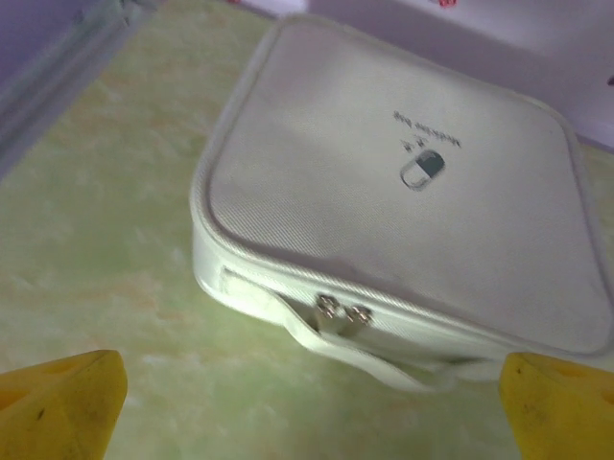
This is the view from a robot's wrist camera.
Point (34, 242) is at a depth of 0.243 meters.
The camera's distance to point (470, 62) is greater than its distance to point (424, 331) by 0.238 meters.
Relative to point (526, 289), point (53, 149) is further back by 0.070 meters.
